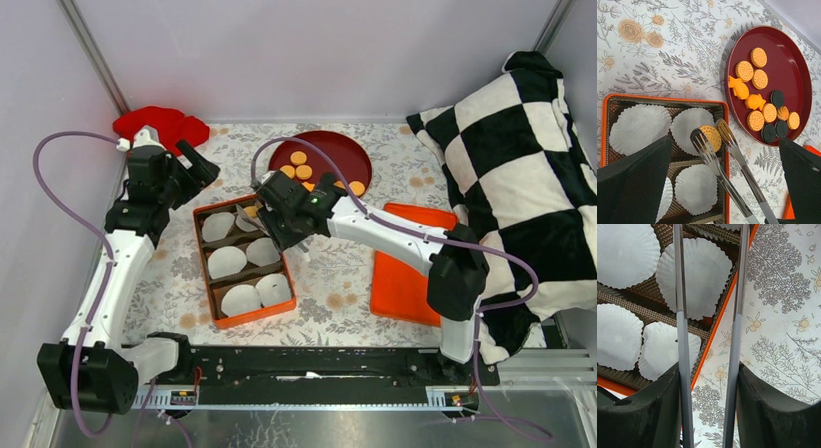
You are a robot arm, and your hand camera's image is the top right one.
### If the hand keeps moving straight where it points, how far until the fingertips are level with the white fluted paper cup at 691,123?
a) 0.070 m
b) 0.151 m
b) 0.151 m

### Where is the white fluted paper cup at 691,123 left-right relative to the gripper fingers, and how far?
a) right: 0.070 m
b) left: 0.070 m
b) left: 0.070 m

